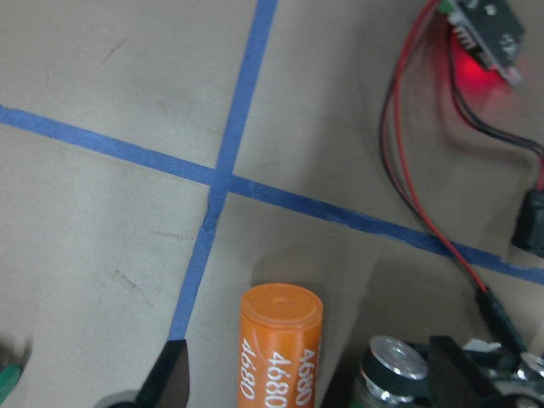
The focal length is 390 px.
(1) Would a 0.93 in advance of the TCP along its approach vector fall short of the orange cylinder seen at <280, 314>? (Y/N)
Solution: Y.
